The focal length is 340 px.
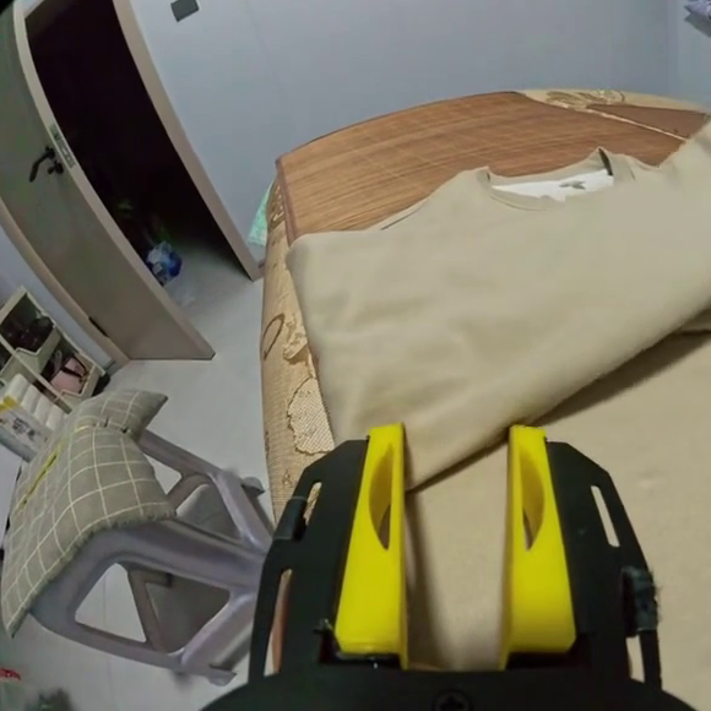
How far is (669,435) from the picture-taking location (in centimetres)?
13.2

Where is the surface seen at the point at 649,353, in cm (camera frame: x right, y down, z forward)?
(18.6, -1.2, 17.2)

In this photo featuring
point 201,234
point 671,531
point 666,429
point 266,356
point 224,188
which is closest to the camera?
point 671,531

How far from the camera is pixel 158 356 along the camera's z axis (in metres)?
1.841

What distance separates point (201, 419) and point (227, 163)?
1234 mm

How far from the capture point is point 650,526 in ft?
0.353

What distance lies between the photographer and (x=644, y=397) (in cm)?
15.4

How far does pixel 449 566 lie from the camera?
13.3 cm

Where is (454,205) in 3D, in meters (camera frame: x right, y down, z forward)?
(0.102, -0.175, 0.374)

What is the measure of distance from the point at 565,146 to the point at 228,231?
1.726 m

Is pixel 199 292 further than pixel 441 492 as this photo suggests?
Yes

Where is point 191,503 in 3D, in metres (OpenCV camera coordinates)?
(-0.542, 0.424, 0.994)

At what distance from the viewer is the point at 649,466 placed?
0.127 meters

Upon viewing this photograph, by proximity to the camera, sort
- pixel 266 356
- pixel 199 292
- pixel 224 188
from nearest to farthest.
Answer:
1. pixel 266 356
2. pixel 224 188
3. pixel 199 292

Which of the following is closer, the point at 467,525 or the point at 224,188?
the point at 467,525

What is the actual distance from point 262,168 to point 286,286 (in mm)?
1624

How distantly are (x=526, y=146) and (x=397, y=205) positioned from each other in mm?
332

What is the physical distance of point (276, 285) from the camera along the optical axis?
0.444m

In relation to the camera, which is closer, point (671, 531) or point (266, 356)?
point (671, 531)

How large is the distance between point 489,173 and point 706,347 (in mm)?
369

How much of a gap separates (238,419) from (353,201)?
0.966 m

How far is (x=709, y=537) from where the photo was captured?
0.089 metres

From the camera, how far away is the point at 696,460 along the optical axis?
0.116 metres
